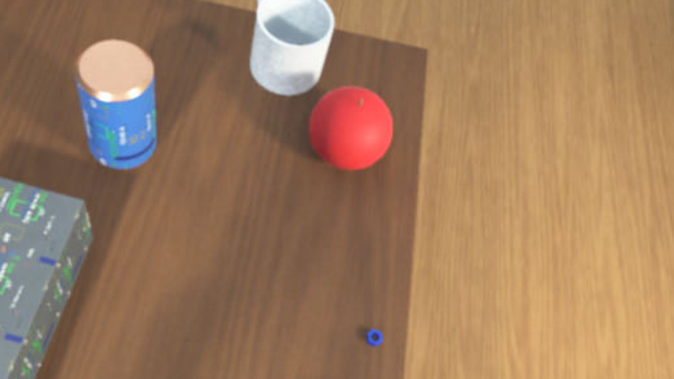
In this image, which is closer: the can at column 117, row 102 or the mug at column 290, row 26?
the can
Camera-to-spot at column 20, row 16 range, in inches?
30.3 inches
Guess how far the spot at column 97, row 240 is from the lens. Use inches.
26.2 inches
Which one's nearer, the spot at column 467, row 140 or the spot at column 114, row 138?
the spot at column 114, row 138
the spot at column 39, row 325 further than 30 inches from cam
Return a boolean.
false
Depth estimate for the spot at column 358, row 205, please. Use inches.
29.2 inches
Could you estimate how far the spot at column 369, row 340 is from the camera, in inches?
26.2 inches
